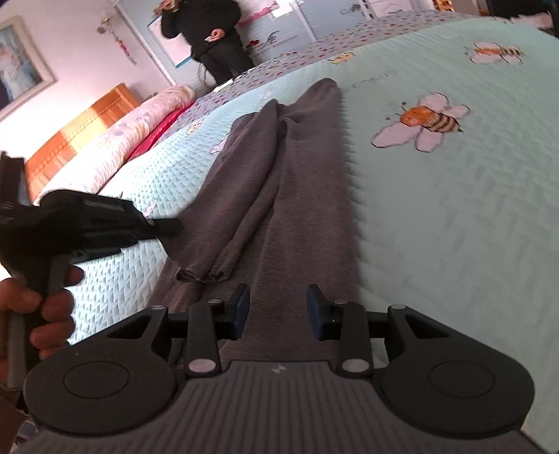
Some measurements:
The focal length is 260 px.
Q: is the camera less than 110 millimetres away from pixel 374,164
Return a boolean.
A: false
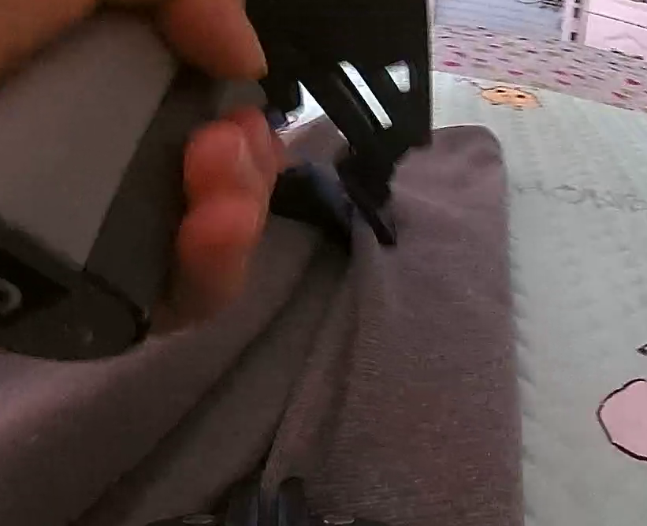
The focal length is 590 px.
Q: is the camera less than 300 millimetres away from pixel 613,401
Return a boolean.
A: true
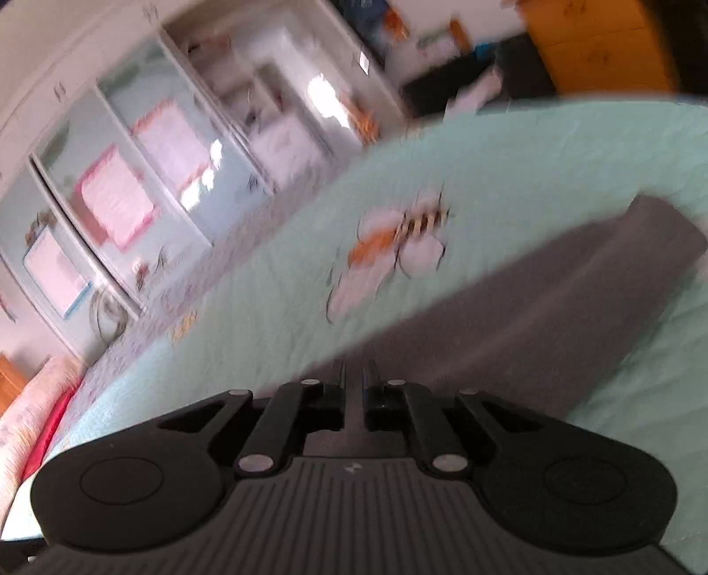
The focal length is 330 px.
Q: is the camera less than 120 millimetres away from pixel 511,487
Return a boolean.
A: true
